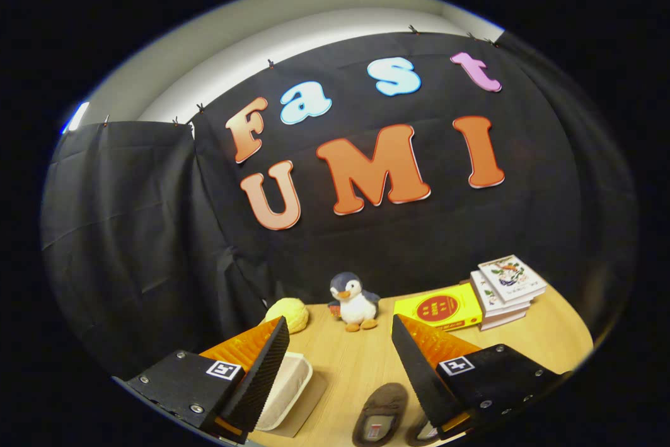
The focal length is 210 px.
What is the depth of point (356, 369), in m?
0.43
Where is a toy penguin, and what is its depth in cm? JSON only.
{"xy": [355, 305], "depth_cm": 60.8}
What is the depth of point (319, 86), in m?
0.65
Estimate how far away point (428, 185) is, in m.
0.64
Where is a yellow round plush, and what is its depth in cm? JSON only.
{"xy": [290, 308], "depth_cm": 65.1}
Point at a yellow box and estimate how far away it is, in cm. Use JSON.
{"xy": [447, 309], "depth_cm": 48.2}
